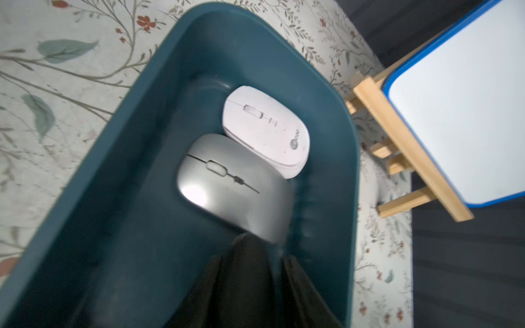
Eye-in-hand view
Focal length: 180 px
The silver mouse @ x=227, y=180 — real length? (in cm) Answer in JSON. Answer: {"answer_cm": 10.3}
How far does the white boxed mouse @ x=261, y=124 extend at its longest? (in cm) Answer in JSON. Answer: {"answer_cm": 8.6}
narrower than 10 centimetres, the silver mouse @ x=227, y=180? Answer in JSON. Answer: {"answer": true}
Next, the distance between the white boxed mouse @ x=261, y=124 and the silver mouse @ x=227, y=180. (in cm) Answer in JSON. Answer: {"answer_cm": 5.3}
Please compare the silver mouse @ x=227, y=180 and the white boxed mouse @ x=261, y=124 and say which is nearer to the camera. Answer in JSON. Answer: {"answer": "silver mouse"}
